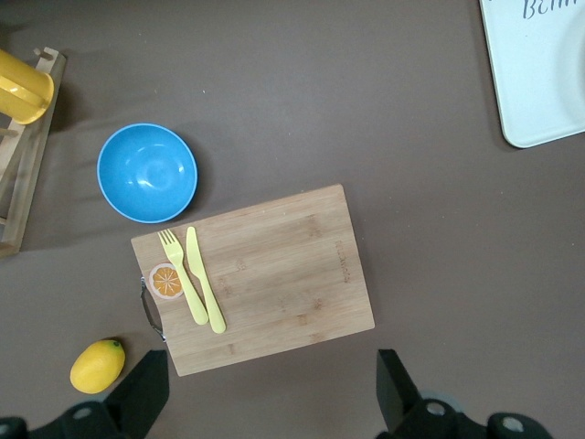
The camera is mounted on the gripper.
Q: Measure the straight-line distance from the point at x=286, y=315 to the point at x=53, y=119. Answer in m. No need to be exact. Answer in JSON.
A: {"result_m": 0.45}
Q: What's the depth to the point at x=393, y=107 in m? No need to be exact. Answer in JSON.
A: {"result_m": 0.52}
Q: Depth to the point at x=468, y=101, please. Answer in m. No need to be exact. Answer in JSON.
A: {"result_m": 0.52}
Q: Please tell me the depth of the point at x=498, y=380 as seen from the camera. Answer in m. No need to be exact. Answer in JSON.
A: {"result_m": 0.59}
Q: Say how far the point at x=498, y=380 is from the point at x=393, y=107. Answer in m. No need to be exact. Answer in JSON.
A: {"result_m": 0.49}
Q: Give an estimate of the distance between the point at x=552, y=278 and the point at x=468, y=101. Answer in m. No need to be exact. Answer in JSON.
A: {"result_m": 0.32}
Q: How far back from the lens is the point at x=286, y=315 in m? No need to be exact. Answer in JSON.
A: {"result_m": 0.55}
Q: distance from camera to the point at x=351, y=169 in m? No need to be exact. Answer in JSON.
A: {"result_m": 0.53}
